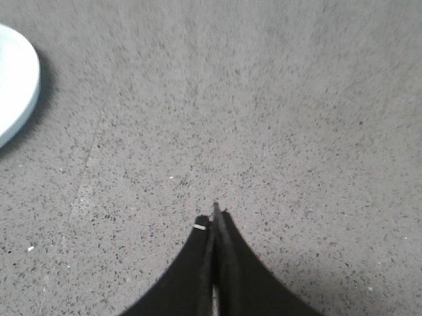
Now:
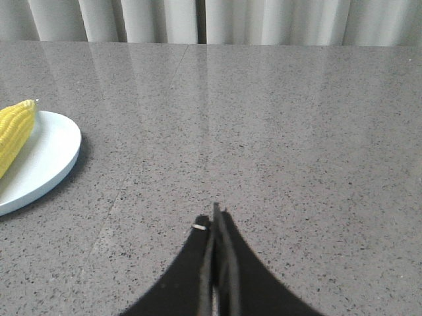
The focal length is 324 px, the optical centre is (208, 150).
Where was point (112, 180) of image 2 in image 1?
[85, 120]
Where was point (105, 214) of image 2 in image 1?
[82, 167]
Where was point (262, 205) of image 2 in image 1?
[260, 153]
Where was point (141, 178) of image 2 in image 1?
[119, 118]
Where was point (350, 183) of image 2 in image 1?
[361, 123]
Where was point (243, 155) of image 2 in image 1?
[239, 85]
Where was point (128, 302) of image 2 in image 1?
[117, 273]
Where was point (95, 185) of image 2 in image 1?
[66, 127]
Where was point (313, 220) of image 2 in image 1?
[316, 171]
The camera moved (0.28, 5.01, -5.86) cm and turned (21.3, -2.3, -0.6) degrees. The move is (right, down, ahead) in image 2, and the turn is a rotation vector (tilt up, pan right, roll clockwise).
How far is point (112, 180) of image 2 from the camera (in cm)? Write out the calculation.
In image 1: (85, 120)
Lens distortion: small
With the camera's turn undone = (85, 120) rotated by (-21.3, 2.3, 0.6) degrees = (95, 241)
Shift in y = 241 − 180 = 61 px
Pixels from centre = 241 − 150 = 91 px
Depth = (focal length × move down − pixels from centre × move ahead) / shift = (324 × 5.01 − 91 × (-5.86)) / 61 = (1623.24 − (-533.26)) / 61 = 2156.5 / 61 = 35.4 cm
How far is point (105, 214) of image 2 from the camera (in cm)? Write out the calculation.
In image 1: (82, 167)
Lens distortion: small
With the camera's turn undone = (82, 167) rotated by (-21.3, 2.3, 0.6) degrees = (85, 294)
Shift in y = 294 − 214 = 80 px
Pixels from centre = 294 − 150 = 144 px
Depth = (focal length × move down − pixels from centre × move ahead) / shift = (324 × 5.01 − 144 × (-5.86)) / 80 = (1623.24 − (-843.84)) / 80 = 2467.08 / 80 = 30.8 cm
